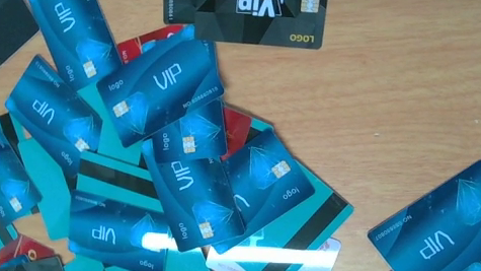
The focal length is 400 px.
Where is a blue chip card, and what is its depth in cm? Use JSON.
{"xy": [468, 218], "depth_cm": 24.7}
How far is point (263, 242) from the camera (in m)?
0.281
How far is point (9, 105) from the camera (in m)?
0.318
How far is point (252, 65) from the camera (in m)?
0.266
